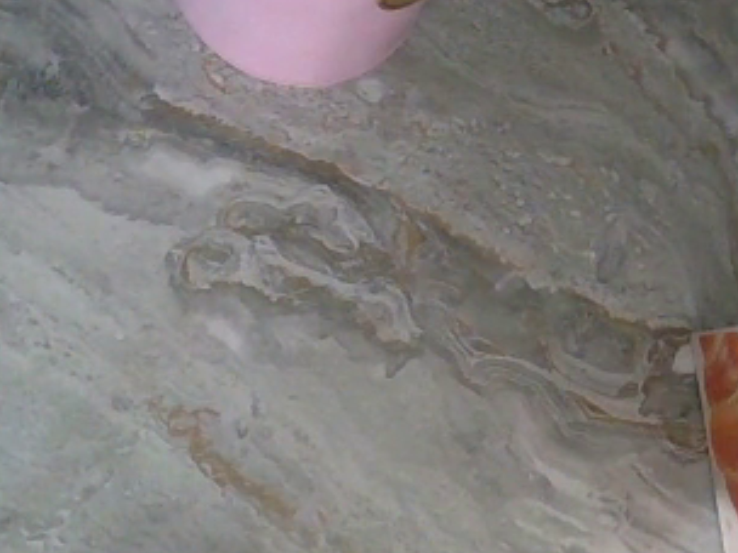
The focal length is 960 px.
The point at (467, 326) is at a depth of 15.5 in.
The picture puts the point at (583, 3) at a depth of 16.6 in.
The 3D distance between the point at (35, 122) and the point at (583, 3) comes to 9.1 in.
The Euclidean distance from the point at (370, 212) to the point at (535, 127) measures 3.2 in.
